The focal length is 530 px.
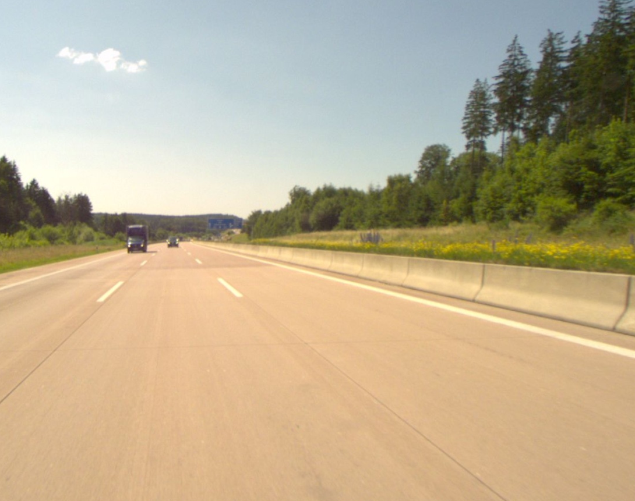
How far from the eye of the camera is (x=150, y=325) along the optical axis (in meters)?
9.54

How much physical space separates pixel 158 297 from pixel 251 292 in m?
2.67

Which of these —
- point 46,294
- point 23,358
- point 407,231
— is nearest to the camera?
point 23,358

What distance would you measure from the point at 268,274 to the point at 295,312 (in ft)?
34.3

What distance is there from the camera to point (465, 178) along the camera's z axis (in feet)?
291

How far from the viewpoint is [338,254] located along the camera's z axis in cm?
2182

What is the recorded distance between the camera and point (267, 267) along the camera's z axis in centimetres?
2618

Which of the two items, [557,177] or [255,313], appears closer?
[255,313]

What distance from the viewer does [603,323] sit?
9.31 m

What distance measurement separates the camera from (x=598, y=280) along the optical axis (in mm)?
9782

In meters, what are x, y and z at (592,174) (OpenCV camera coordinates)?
(22.80, -6.76, 55.98)

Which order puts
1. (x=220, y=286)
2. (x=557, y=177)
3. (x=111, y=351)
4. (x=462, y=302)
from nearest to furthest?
(x=111, y=351)
(x=462, y=302)
(x=220, y=286)
(x=557, y=177)

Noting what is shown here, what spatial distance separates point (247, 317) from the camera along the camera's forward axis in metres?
10.6

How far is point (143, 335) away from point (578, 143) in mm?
61144

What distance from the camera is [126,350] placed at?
739 cm

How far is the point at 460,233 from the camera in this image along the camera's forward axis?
65.5 m

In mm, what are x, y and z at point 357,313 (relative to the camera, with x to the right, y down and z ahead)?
(610, 1277, 11443)

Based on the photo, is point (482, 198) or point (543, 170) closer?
point (543, 170)

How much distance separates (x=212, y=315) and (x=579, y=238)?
41802mm

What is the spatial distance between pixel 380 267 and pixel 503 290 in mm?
6245

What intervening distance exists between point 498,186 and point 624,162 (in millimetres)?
17247

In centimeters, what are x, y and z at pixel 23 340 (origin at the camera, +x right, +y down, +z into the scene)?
(-489, 153, 788)

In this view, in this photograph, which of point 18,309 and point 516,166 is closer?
point 18,309
